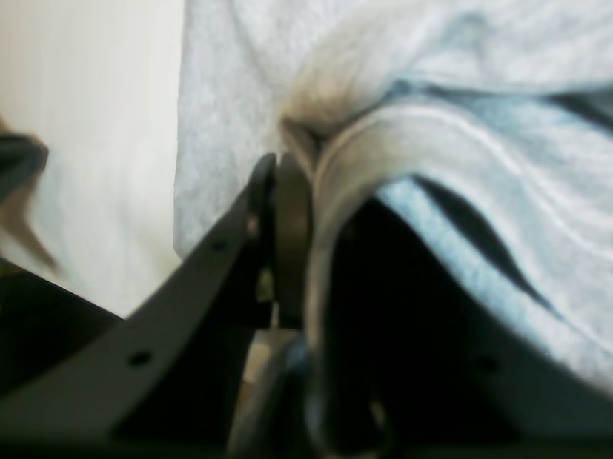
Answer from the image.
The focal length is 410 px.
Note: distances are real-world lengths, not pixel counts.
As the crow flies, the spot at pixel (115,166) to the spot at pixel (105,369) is 9 inches.
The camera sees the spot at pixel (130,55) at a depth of 9 inches.
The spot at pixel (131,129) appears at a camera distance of 10 inches.
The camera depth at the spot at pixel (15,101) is 12 inches.
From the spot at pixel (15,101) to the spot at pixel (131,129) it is 5 inches.
